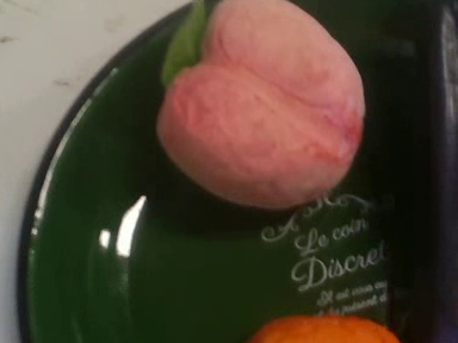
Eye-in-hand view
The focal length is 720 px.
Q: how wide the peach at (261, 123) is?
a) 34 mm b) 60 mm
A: b) 60 mm
